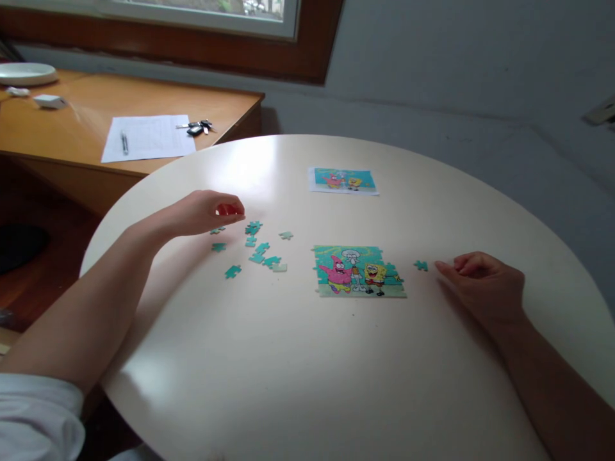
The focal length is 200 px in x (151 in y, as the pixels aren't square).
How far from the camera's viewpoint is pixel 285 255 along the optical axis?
30.5 centimetres

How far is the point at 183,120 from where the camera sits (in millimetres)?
594

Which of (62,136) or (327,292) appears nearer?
(327,292)

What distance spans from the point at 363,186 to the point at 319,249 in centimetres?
23.4

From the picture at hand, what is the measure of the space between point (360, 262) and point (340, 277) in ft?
0.151

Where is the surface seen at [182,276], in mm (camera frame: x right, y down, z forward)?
(-164, 81, 252)

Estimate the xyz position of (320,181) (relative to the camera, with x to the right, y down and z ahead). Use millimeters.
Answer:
(27, -137, 441)

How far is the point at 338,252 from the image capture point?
1.056ft

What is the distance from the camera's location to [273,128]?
42.42 inches

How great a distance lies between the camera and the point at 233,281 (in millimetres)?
263

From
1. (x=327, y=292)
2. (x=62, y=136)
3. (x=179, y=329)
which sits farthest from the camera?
(x=62, y=136)

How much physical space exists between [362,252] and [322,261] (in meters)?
0.069

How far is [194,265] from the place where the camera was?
26.6cm

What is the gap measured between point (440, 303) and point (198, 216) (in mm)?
344

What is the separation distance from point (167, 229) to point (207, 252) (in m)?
0.093

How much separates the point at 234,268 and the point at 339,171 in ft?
1.201

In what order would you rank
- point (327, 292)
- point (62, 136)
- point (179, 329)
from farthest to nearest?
point (62, 136) > point (327, 292) > point (179, 329)

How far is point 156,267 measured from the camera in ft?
0.828

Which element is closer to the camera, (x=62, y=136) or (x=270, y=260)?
(x=270, y=260)

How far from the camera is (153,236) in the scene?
0.644ft

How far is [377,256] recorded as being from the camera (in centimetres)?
33.0

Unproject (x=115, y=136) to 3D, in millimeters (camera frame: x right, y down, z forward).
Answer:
(-494, -323, 482)

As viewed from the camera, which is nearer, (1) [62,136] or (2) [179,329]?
(2) [179,329]
